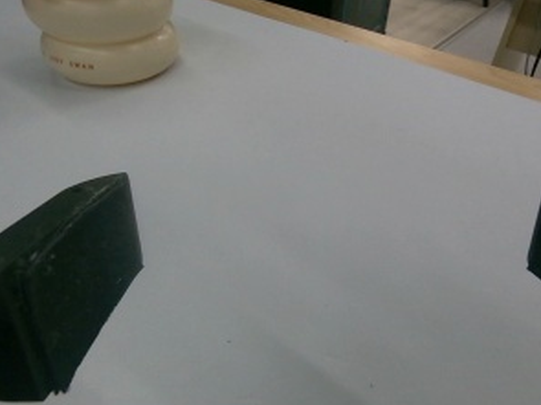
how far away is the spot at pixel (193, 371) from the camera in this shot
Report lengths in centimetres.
The spot at pixel (193, 371) appears at a camera distance of 15.5cm.
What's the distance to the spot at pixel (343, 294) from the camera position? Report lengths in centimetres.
Looking through the camera, the spot at pixel (343, 294) is about 17.7cm away.
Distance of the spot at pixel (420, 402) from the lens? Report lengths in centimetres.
As far as I can tell, the spot at pixel (420, 402) is 14.1cm from the camera.
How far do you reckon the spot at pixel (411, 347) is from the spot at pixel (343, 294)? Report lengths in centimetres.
The distance of the spot at pixel (411, 347) from the spot at pixel (343, 294) is about 3.6cm.
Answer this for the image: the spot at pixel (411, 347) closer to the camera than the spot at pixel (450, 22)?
Yes.
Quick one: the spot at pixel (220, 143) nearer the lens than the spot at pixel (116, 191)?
No.
